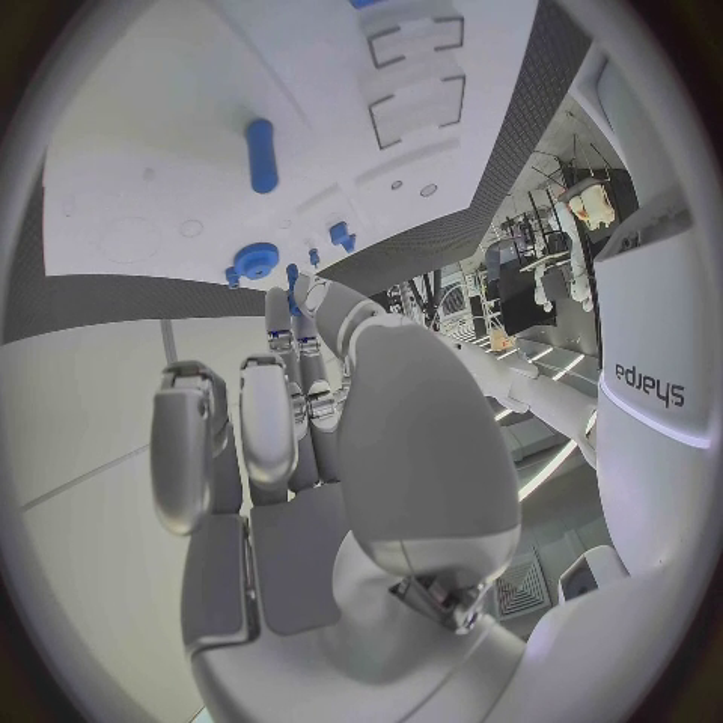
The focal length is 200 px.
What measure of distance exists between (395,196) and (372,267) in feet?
0.781

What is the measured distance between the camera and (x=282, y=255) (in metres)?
0.261

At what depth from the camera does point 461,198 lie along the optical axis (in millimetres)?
239

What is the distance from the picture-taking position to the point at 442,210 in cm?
26.1

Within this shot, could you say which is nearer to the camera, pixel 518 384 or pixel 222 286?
pixel 222 286

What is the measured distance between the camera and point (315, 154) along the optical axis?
130 millimetres

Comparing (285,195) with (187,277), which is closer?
(285,195)

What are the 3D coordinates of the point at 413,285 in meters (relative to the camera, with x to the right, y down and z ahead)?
(0.248, -0.255, 0.815)

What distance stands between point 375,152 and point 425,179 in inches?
3.08

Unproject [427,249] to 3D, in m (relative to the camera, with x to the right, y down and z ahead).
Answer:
(0.169, -0.208, 0.430)

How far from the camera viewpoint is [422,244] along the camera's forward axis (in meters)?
0.395

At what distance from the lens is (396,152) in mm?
144

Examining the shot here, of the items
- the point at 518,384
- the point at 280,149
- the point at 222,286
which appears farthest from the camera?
the point at 518,384

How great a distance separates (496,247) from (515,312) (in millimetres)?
1235

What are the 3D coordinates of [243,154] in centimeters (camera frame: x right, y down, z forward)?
(-8.1, -12.0, 10.5)

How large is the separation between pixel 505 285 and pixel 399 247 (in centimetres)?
276.5

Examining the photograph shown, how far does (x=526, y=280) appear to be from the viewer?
209.2 cm

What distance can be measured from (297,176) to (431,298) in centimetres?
73.3

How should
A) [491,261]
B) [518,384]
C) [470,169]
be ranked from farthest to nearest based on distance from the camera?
[491,261]
[518,384]
[470,169]

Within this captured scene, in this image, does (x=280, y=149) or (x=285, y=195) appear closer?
(x=280, y=149)

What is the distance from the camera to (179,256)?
16.4 cm

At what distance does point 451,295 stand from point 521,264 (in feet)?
3.459

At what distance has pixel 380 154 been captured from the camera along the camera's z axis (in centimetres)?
14.4
